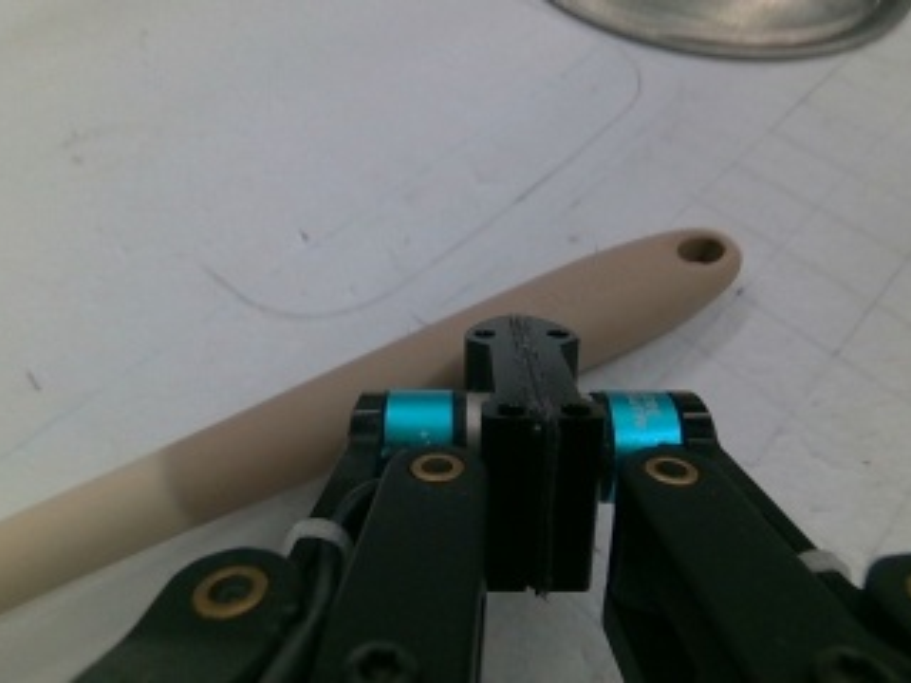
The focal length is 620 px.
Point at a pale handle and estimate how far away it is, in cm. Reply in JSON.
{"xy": [624, 291], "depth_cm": 10.7}
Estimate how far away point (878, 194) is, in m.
0.161
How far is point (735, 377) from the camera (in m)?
0.128
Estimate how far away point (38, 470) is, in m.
0.115
